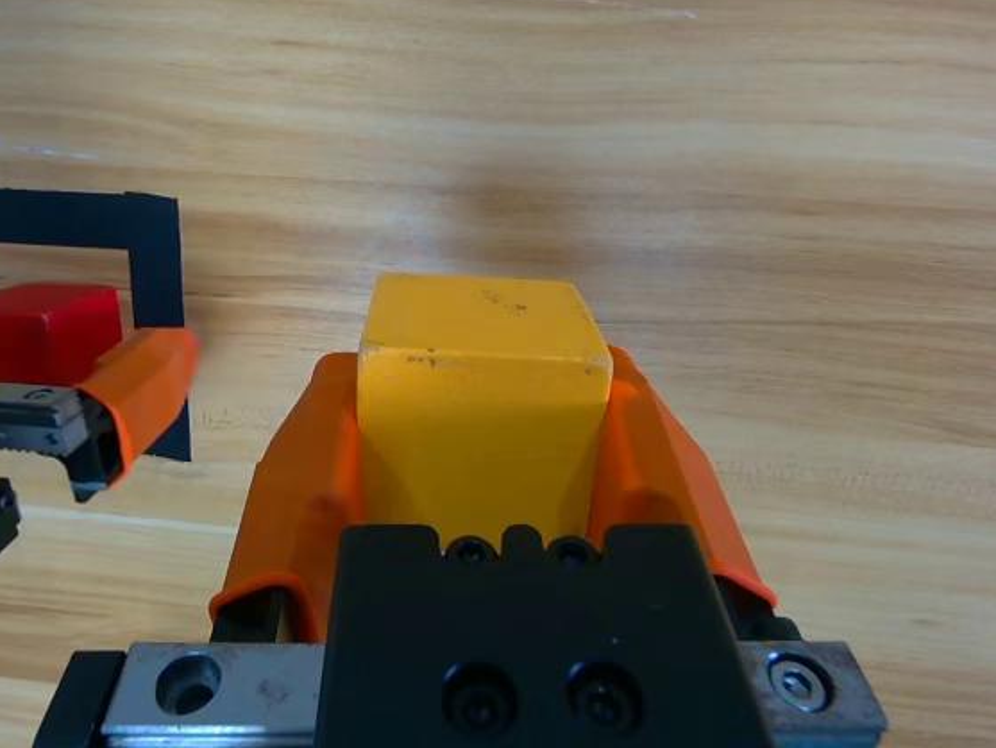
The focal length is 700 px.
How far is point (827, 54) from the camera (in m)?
0.210
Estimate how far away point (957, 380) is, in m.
0.233
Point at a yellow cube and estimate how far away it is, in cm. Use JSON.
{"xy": [483, 371], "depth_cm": 11.5}
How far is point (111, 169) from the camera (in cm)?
24.5
